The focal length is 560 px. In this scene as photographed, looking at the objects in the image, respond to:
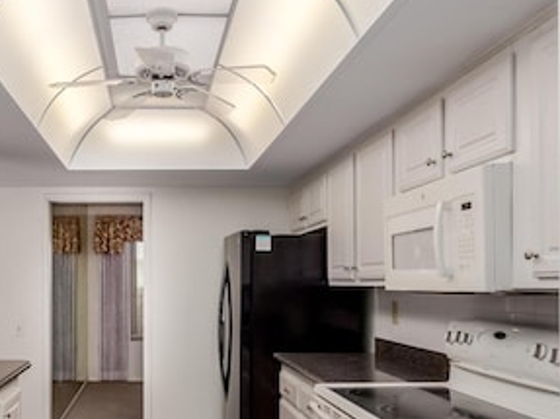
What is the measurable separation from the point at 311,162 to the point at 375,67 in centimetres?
155

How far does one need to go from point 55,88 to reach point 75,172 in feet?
3.30

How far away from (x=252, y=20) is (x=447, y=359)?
1765mm

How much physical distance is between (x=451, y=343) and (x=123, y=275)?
5.66 metres

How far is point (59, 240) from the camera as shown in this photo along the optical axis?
7175 millimetres

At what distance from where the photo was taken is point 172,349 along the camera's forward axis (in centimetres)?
421

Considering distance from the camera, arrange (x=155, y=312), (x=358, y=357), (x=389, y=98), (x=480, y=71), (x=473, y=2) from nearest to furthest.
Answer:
(x=473, y=2) → (x=480, y=71) → (x=389, y=98) → (x=358, y=357) → (x=155, y=312)

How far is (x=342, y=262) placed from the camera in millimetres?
3398

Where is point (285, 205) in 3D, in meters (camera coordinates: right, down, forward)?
(0.01, -0.02, 4.57)

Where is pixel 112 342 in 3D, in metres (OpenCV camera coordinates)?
(-2.32, 1.83, 7.34)

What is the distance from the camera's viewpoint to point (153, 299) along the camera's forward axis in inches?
166

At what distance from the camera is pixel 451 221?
2087 millimetres

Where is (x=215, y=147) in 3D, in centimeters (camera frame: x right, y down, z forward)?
(-47, -42, 397)

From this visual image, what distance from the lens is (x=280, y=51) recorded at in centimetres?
285

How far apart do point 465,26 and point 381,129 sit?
1.05m

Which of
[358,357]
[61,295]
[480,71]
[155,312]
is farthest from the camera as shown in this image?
[61,295]

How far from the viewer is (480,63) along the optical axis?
86.5 inches

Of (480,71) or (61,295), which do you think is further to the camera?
(61,295)

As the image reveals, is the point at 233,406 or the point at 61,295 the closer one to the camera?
the point at 233,406

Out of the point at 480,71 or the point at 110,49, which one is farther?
the point at 110,49

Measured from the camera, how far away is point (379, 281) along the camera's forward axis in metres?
2.95

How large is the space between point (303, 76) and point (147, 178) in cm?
171

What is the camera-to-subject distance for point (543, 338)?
2.15m
